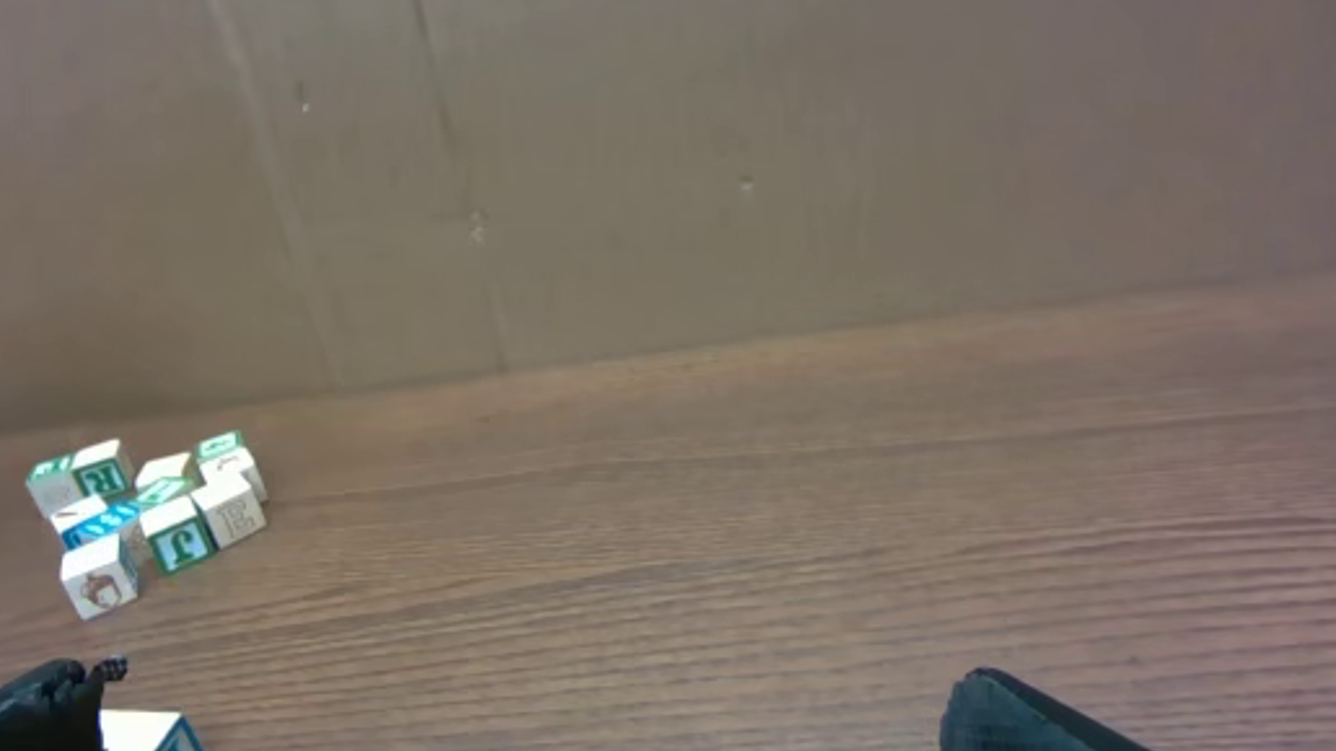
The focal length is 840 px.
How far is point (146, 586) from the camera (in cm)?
48.0
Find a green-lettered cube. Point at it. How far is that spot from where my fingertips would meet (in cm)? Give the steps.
Where the fingertips would meet: at (542, 709), depth ≈ 9.5 cm
Green-lettered cube: at (174, 524), depth ≈ 48.0 cm
Forward = object depth - fingertip depth = 48.0 - 9.5 = 38.5 cm
Right of the fingertips ≈ -21.1 cm
Down from the fingertips ≈ 3.6 cm
Straight-line distance = √(forward² + right² + down²) = √(38.5² + (-21.1)² + 3.6²) = 44.1 cm
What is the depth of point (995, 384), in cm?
48.9
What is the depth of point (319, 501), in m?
0.530
